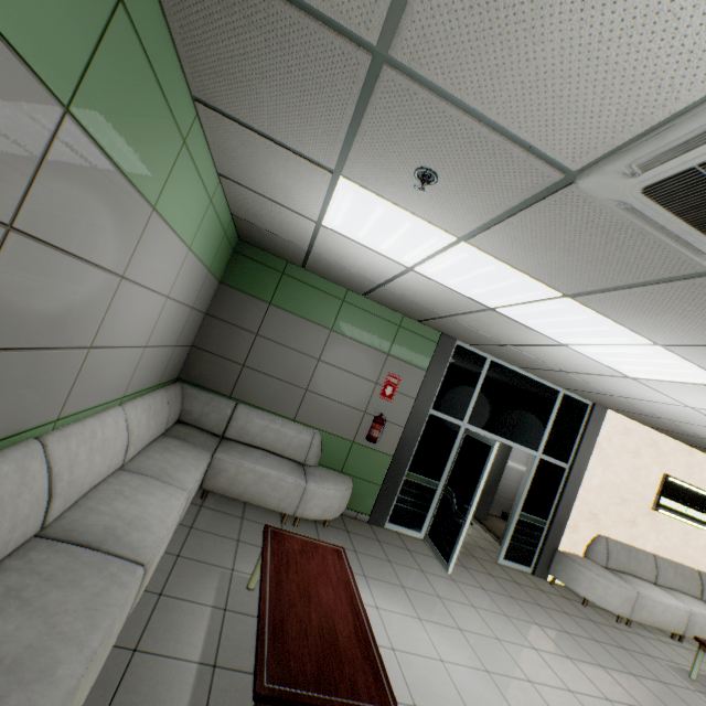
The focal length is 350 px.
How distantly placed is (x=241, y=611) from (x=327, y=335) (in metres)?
3.56

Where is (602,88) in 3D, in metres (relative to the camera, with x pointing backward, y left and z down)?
(-1.20, -0.85, -0.90)

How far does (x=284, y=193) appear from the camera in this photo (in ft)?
9.89

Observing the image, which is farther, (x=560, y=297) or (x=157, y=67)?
(x=560, y=297)

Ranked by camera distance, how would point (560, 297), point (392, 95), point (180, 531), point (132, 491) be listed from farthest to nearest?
point (180, 531) → point (560, 297) → point (132, 491) → point (392, 95)

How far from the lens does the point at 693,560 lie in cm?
712

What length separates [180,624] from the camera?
8.13 ft

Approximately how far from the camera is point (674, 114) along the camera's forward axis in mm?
1198

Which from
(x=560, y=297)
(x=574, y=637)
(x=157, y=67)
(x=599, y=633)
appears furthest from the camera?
(x=599, y=633)

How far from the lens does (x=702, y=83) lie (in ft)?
3.51

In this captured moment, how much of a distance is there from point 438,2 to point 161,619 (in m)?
3.65

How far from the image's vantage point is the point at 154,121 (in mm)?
1945

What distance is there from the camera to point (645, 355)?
333cm

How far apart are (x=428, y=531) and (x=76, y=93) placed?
6481mm

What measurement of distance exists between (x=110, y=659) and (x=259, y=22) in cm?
339

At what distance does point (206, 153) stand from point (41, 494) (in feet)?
8.39

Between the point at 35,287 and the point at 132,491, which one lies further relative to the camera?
the point at 132,491

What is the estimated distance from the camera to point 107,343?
8.14ft

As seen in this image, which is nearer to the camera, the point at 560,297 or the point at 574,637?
the point at 560,297

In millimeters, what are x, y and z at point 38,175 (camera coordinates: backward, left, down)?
(-1352, 1206, -678)

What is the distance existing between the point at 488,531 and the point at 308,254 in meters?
7.23

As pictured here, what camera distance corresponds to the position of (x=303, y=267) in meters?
5.30

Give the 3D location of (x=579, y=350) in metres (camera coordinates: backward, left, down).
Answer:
(-3.94, -2.53, -0.03)
